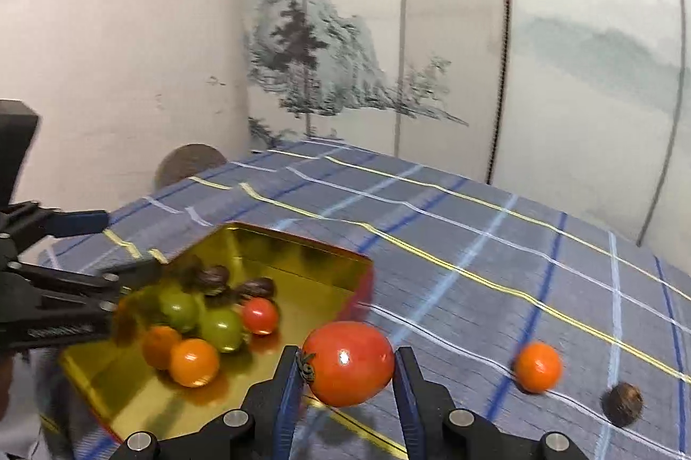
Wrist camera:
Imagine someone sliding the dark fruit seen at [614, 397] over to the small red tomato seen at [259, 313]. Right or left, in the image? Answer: Left
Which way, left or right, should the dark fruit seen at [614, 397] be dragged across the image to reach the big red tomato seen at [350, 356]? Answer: Left
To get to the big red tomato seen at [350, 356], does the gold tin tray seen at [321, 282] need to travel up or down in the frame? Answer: Down
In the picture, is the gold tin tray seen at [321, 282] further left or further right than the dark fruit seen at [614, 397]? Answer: Left
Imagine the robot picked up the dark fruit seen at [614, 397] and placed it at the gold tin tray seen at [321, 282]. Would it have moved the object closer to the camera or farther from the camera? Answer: Farther
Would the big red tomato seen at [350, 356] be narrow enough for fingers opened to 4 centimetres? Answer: Yes
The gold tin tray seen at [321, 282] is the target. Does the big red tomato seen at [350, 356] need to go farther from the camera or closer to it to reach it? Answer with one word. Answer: Farther
